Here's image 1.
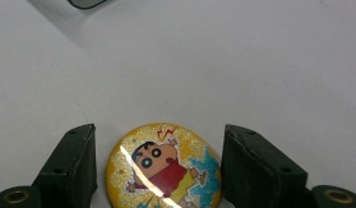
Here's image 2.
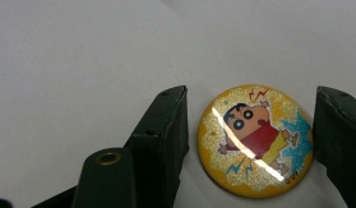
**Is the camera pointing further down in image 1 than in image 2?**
no

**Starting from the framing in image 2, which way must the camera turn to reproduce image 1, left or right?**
right

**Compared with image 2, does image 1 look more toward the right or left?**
right

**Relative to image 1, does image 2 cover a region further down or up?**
down

